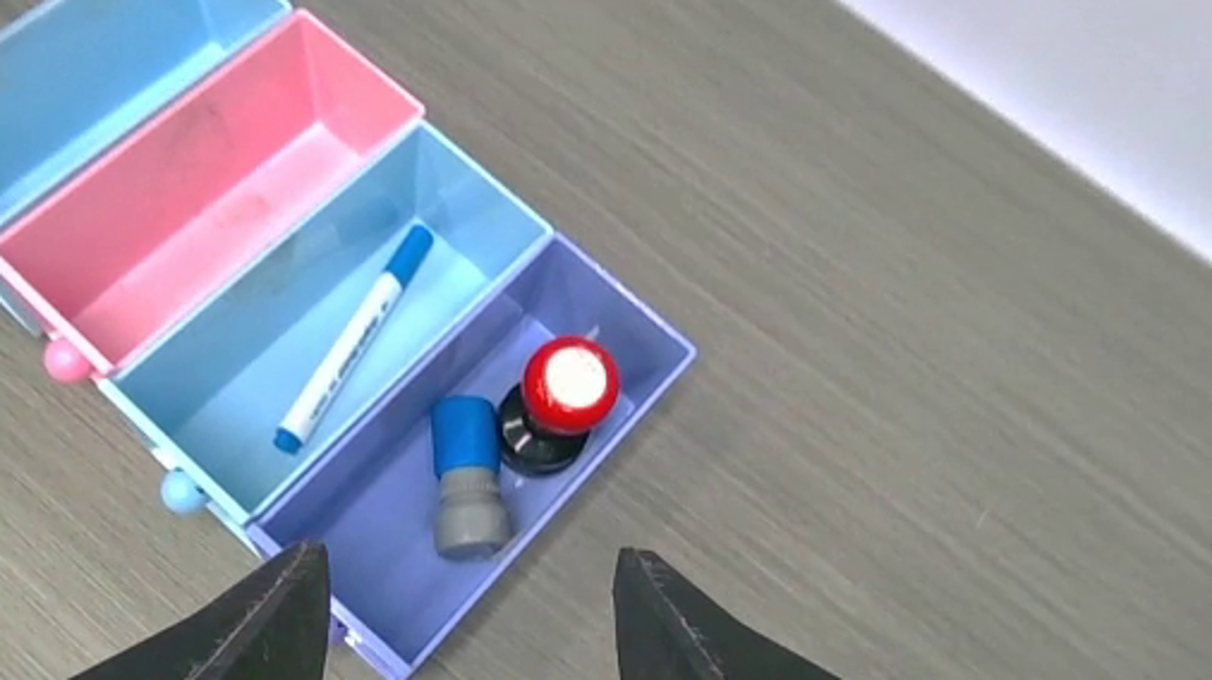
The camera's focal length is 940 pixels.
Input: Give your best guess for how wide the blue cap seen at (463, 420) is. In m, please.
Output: roughly 0.026 metres
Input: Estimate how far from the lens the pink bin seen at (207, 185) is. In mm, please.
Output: roughly 424 millimetres
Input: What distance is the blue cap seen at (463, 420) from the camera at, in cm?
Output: roughly 38.4 centimetres
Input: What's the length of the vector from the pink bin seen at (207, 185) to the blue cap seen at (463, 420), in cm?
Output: roughly 16.4 centimetres
